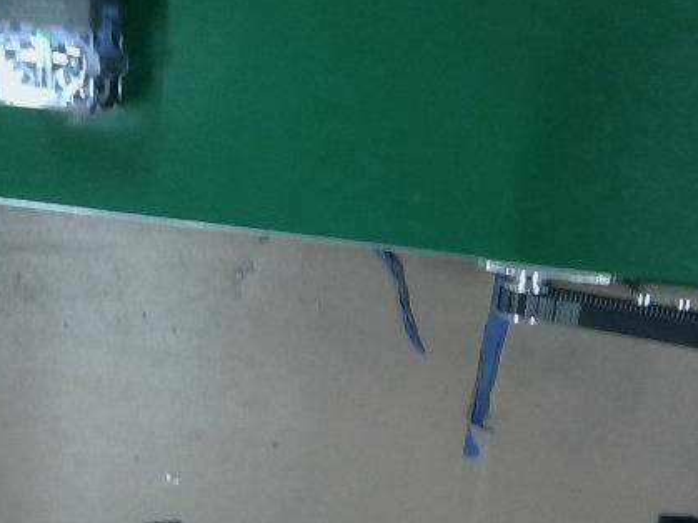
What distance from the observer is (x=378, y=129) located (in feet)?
0.890

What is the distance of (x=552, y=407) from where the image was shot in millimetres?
359

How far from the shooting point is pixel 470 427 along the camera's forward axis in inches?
14.26

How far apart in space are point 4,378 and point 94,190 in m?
0.141

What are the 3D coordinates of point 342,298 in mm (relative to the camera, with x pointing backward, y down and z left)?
(-355, 17, 3)

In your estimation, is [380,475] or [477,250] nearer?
[477,250]

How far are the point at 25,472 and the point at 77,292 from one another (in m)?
0.095

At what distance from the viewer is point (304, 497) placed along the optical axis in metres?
0.373

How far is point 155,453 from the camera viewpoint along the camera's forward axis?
37.3 centimetres

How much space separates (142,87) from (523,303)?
165 mm

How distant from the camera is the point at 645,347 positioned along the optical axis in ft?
1.153

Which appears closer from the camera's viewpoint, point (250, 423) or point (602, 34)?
point (602, 34)

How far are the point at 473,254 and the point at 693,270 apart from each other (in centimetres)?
7.7

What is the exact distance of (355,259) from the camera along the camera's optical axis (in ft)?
1.153

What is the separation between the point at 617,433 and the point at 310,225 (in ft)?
0.610

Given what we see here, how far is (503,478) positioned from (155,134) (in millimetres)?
224

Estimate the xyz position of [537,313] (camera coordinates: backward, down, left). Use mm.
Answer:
(-305, 21, -74)

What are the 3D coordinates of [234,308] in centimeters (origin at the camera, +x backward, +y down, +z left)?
(-35.9, 2.2, 5.3)

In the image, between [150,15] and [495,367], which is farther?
[495,367]

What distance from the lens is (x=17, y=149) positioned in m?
0.279

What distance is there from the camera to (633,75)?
0.264m
